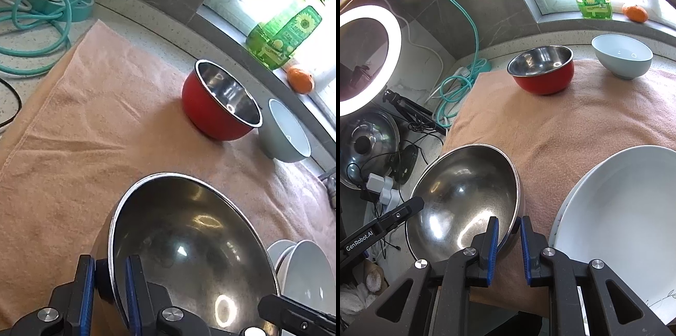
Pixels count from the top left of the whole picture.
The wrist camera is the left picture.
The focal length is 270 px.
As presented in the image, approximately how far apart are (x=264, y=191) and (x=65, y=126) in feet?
0.902

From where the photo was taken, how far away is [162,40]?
506mm

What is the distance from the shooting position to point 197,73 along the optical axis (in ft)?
0.980

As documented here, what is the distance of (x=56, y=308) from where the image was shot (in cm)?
7.4

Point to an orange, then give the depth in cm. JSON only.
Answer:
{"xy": [300, 77], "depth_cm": 56.2}

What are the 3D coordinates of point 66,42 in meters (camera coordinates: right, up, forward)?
(-0.135, 0.183, 0.336)

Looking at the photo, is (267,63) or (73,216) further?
(267,63)

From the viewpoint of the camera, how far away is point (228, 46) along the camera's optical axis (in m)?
0.526

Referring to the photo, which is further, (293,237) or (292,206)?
(292,206)

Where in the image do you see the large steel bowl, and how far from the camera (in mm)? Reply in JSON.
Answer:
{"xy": [191, 269], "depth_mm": 185}

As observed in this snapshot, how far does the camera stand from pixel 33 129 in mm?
203

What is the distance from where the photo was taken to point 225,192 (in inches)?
12.11

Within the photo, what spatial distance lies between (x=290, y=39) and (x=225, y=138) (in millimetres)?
337

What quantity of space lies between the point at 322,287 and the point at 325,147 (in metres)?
0.494

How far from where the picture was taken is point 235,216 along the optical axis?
0.201m

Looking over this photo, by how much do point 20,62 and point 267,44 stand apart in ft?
1.538

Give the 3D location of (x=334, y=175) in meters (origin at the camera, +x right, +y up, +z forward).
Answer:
(0.395, -0.008, 0.541)

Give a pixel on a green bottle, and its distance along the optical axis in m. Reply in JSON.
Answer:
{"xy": [284, 30], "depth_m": 0.464}

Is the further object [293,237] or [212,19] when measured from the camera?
[212,19]

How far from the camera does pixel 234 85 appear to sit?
36.8cm
